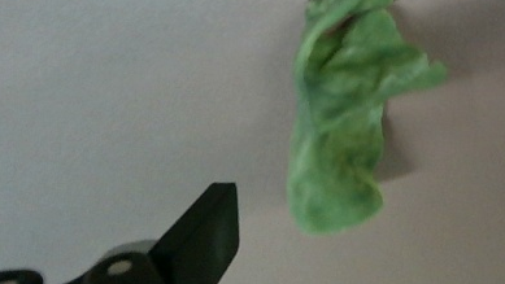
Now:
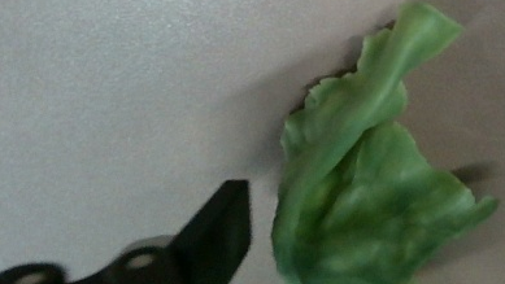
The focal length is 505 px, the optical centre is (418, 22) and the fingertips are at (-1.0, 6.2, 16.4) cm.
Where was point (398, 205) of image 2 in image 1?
[377, 59]
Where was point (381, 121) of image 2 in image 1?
[373, 6]
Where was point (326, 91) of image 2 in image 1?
out of view
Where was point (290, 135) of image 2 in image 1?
[309, 9]
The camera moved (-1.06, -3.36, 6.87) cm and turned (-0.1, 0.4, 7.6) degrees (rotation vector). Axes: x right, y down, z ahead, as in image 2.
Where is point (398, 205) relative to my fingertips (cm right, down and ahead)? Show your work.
Same point in image 1: (377, 59)
Lens distortion: small
Without the rotation = (377, 59) rotated by (0.1, -0.4, -7.6) degrees = (379, 63)
Parallax in y = 63 - 205 = -142 px
Pixels from centre = 63 - 22 = 41 px
Depth = (focal length * move down - pixels from centre * move ahead) / parallax = (505 * (-3.36) - 41 * 6.87) / (-142) = (-1696.8 - 281.67) / (-142) = -1978.47 / (-142) = 13.9 cm
Right of the camera = (x - centre x) * depth / focal length = (398 - 418) * 13.9 / 505 = -0.6 cm
Down from the camera = (y - centre y) * depth / focal length = (205 - 22) * 13.9 / 505 = 5.0 cm
From the fingertips = (right, down, depth) - fingertips = (-0.6, 5.0, 13.9) - (-1.0, 6.2, 16.4) = (0.4, -1.2, -2.5) cm
Between the fingers? maybe
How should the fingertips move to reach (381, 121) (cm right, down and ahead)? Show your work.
Same point in image 1: (373, 6)
Lens distortion: small
Without the rotation = (373, 6) rotated by (0.1, -0.4, -7.6) degrees = (368, 11)
Parallax in y = 11 - 121 = -110 px
Pixels from centre = 11 - 22 = -11 px
Depth = (focal length * move down - pixels from centre * move ahead) / parallax = (505 * (-3.36) - (-11) * 6.87) / (-110) = (-1696.8 - (-75.57)) / (-110) = -1621.23 / (-110) = 14.7 cm
Right of the camera = (x - centre x) * depth / focal length = (381 - 418) * 14.7 / 505 = -1.1 cm
Down from the camera = (y - centre y) * depth / focal length = (121 - 22) * 14.7 / 505 = 2.9 cm
From the fingertips = (right, down, depth) - fingertips = (-1.1, 2.9, 14.7) - (-1.0, 6.2, 16.4) = (-0.1, -3.3, -1.7) cm
Between the fingers? no
